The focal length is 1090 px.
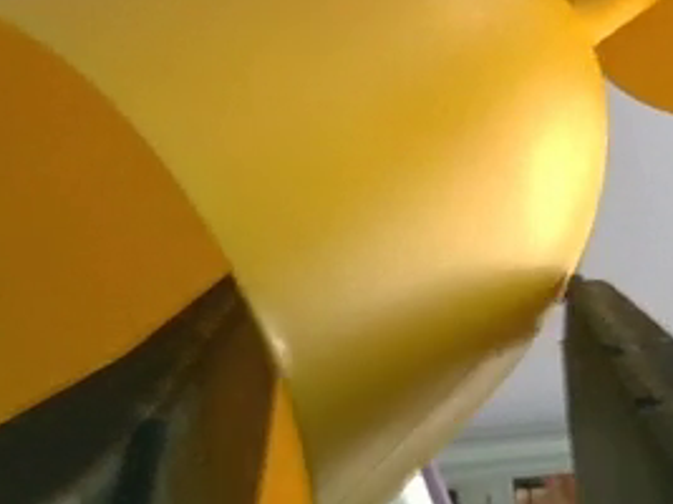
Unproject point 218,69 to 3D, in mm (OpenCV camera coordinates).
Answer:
(-12, -19, 112)

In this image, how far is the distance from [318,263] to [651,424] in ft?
0.12

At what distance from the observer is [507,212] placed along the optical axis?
12.9 centimetres

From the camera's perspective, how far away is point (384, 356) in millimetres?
117

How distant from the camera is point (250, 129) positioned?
0.11 m

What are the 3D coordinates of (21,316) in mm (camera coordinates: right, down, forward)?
(-45, 9, 165)

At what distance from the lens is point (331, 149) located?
4.47 inches

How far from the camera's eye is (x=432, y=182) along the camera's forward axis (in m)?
0.12

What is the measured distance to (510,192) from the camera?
129mm

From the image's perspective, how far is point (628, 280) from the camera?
2.677 feet

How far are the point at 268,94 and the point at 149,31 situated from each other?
1.4cm

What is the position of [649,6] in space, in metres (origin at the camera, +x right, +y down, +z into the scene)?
(0.067, -0.052, 0.224)

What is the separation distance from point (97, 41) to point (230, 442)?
0.145 feet

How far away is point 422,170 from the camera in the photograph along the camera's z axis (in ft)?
0.39

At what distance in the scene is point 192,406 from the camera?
103 mm
